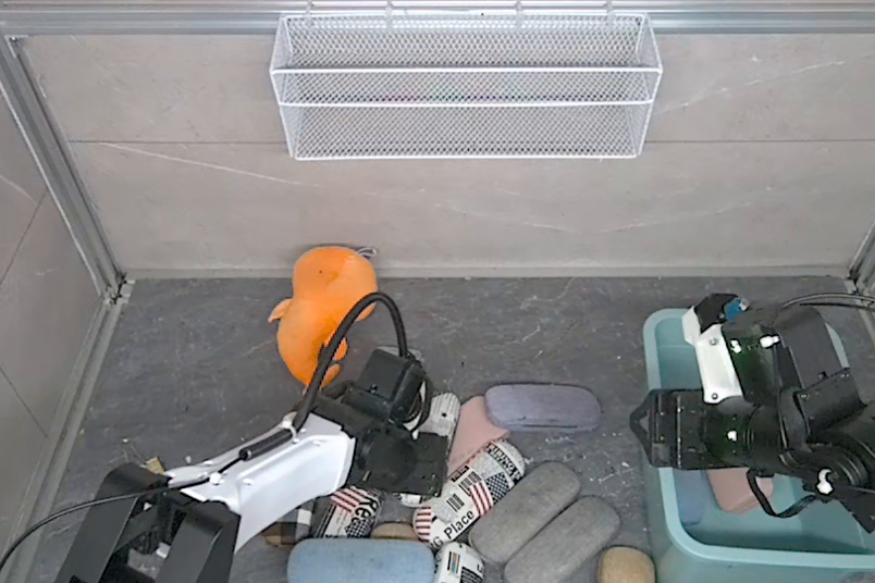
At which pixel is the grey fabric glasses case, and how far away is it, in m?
(574, 538), 0.916 m
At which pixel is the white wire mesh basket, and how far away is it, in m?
(346, 94), 0.901 m
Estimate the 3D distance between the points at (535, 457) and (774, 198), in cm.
53.3
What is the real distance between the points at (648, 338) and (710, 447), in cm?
29.1
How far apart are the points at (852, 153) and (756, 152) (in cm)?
13.4
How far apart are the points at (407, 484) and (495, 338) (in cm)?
35.9
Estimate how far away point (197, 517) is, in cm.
49.4
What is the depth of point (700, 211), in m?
1.19
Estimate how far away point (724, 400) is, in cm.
65.8
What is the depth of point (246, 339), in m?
1.15
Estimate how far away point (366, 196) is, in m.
1.17
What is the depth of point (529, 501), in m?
0.95
